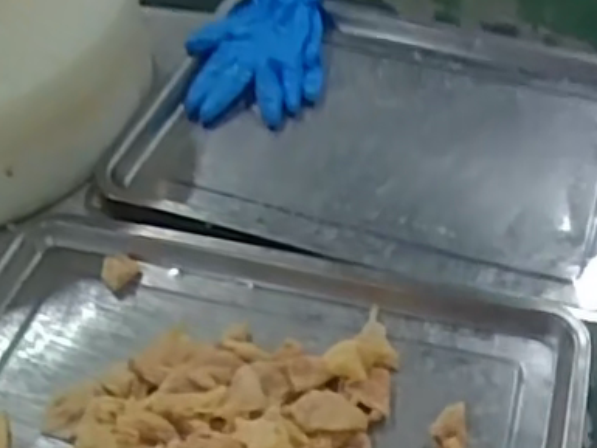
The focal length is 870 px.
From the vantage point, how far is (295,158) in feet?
2.765

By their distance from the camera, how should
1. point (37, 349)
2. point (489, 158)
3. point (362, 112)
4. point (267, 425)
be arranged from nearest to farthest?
point (267, 425)
point (37, 349)
point (489, 158)
point (362, 112)

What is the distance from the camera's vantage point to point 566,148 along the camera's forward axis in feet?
2.693

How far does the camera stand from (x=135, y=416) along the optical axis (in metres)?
0.622

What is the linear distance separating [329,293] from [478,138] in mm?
253

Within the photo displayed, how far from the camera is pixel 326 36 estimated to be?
1.024 metres

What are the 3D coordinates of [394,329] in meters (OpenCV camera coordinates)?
(0.078, 0.085, 0.694)

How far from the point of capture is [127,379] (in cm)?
66.6

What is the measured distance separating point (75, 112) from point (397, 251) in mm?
322

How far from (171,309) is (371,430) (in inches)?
7.78

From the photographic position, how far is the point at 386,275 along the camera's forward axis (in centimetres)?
71.3

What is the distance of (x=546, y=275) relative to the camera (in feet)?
2.385

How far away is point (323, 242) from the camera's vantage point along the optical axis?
75.5 cm

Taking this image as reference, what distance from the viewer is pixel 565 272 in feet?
2.393

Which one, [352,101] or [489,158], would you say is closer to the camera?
[489,158]

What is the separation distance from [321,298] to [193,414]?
15.6 cm

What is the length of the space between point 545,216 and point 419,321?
17.1 cm

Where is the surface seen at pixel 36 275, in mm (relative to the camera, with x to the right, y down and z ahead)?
(-221, 44, 771)

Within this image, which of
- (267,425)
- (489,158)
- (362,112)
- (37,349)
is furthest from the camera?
(362,112)

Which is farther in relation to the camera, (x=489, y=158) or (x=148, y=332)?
(x=489, y=158)

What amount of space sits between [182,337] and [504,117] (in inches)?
16.32

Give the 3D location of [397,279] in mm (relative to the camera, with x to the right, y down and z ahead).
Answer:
(82, 46, 712)

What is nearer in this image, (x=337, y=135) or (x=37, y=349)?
(x=37, y=349)
